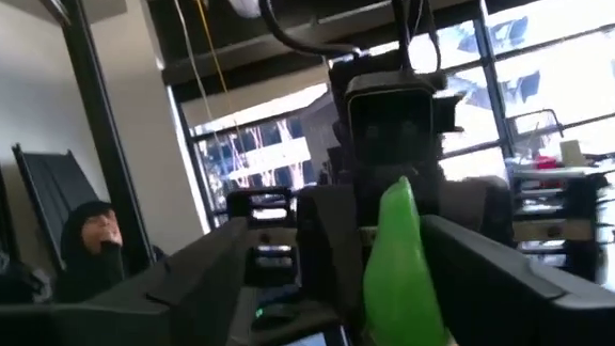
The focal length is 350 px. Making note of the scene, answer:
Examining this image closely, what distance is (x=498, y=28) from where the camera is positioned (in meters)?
3.324

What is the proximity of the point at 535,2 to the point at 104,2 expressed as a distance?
4135mm

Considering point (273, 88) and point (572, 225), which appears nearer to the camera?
point (572, 225)

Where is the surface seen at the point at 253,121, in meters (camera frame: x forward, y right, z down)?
(3.589, -0.560, -0.540)

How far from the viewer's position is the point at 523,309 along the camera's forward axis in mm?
64

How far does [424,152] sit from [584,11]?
14.028 feet

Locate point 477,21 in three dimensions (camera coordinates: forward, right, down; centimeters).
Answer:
(332.5, 165.9, -147.3)

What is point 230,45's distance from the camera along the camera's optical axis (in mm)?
3374

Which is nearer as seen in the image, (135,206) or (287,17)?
(135,206)

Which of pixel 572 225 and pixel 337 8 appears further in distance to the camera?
pixel 337 8

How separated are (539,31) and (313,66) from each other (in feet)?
7.265

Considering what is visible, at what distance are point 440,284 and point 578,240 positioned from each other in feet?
0.359

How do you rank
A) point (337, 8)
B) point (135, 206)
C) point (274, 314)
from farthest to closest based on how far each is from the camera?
point (337, 8), point (274, 314), point (135, 206)

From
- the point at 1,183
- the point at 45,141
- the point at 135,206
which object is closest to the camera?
the point at 135,206

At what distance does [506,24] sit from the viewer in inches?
130.45

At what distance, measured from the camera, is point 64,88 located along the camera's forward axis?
3103 mm

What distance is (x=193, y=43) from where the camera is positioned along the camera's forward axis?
3.426 metres

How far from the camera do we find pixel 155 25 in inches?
136.33

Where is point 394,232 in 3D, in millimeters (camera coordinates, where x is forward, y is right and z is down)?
(94, 24, 16)

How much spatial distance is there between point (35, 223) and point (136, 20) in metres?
2.112

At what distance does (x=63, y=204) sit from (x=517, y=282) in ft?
10.143

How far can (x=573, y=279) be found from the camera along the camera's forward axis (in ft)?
0.219

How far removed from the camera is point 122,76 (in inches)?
134.29
